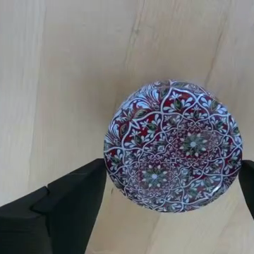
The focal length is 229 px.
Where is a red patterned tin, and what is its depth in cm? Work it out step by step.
Pixel: (173, 145)
Opposite edges: (117, 111), (229, 186)
Apparent span = sqrt((229 - 117)**2 + (186 - 111)**2) = 135 px
Actual span ~ 6.1 cm
Depth = focal length * actual span / apparent span = 229 * 6.1 / 135 = 10.3 cm
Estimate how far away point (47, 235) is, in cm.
6.0
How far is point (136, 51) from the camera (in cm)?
12.3
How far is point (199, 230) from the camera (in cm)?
16.3
